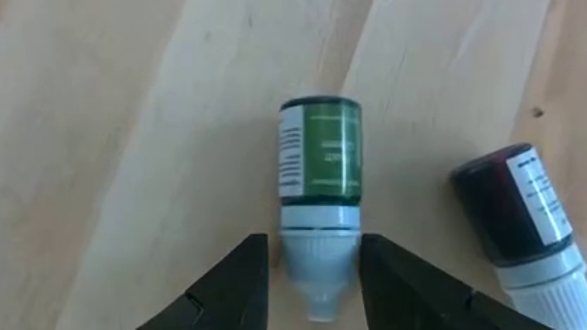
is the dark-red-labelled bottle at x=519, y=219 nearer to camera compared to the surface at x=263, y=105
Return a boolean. true
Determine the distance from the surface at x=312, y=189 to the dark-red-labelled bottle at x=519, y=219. The distance of the surface at x=312, y=189 from the dark-red-labelled bottle at x=519, y=219 is about 44 millimeters.
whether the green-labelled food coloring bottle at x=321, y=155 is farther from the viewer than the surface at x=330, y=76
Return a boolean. false
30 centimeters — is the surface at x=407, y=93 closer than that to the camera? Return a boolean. true
